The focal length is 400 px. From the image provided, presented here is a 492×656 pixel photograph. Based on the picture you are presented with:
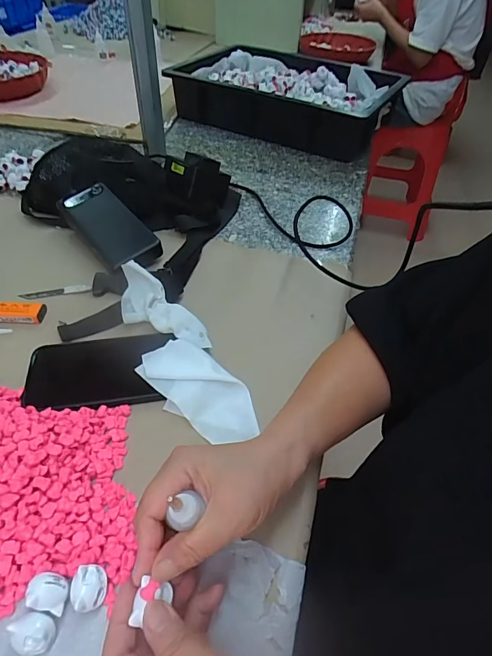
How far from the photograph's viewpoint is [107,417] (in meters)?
0.351

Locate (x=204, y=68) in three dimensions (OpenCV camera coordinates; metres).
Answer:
(-0.093, -0.586, 0.895)

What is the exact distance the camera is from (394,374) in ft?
1.266

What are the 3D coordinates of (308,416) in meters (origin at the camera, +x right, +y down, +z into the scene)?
(0.048, 0.067, 0.302)

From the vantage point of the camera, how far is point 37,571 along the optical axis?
0.267 m

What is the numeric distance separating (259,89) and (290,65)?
20.9 cm

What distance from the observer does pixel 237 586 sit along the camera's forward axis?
0.272m

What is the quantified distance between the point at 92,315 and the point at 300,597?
1.092ft

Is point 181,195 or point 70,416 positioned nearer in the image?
point 70,416

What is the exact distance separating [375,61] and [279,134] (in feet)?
2.585

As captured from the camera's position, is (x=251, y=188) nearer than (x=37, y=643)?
No

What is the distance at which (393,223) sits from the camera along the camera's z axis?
185.0 cm

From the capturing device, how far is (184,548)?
23.1 centimetres

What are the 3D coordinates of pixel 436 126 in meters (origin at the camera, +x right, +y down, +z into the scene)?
(0.830, -0.880, 1.731)

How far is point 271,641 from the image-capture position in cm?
25.2

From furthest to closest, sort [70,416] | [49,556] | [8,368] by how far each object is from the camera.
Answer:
[8,368] → [70,416] → [49,556]

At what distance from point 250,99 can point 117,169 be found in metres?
0.359

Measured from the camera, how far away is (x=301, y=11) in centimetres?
154.8

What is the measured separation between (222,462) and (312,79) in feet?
3.007

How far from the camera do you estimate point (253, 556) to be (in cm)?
28.6

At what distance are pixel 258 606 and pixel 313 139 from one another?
0.752 metres

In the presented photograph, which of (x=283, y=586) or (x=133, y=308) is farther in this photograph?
(x=133, y=308)

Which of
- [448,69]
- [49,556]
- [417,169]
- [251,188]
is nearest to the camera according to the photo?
[49,556]
